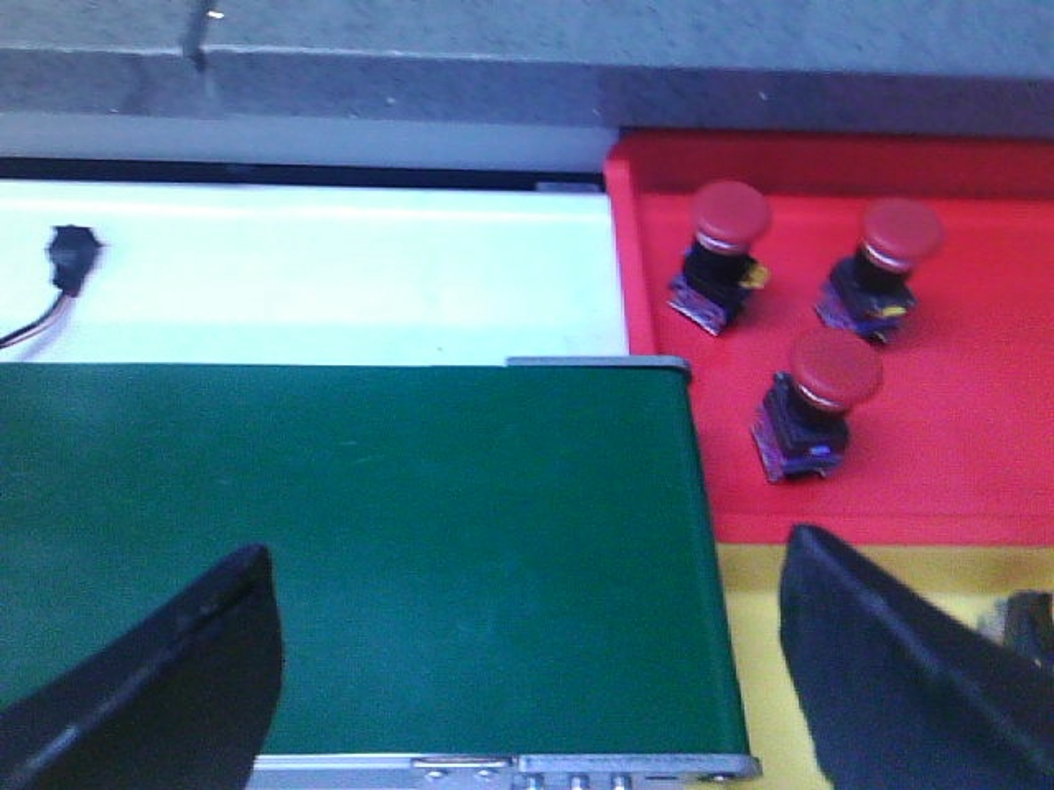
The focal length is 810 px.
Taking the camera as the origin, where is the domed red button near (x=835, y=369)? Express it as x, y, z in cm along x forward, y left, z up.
(33.3, -12.8, 0.3)
